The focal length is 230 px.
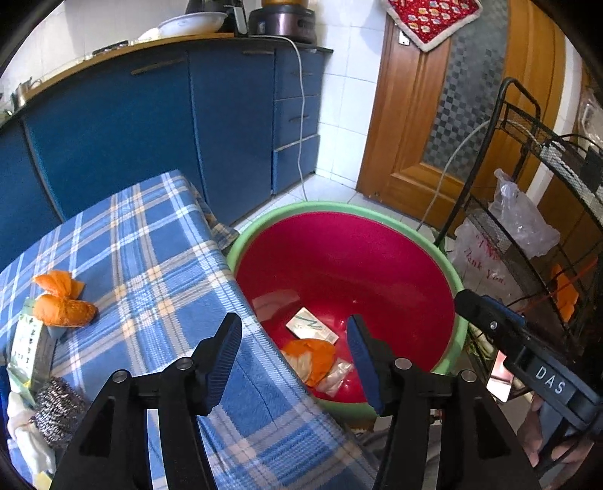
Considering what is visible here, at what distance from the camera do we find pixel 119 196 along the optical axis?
0.252 meters

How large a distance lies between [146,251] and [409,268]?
1.001ft

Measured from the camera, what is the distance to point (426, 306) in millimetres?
248

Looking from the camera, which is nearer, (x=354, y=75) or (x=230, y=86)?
(x=230, y=86)

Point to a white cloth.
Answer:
(23, 434)

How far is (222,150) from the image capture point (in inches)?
28.48

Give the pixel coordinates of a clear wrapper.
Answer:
(335, 377)

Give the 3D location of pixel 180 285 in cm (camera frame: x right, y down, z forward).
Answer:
(-9.2, 2.2, 16.8)

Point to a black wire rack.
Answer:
(528, 226)

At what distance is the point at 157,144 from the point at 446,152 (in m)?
1.135

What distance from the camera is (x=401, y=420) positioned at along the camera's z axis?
4.9cm

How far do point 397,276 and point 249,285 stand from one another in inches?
7.83

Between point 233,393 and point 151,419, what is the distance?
61mm

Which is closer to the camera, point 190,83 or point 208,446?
point 208,446

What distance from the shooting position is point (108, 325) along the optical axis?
0.449 ft

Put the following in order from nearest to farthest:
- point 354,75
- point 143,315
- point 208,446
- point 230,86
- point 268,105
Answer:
point 208,446, point 143,315, point 230,86, point 268,105, point 354,75

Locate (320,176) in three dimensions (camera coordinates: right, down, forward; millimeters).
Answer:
(145, -494, 1359)

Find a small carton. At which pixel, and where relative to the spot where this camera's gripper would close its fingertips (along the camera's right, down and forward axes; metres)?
[311, 326], offset (0.027, 0.090, 0.277)

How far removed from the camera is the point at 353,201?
1216 mm

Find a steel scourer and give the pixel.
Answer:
[57, 407]

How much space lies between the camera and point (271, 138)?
903 millimetres

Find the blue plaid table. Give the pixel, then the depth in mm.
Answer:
[158, 264], 180 mm

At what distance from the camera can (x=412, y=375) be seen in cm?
6.7
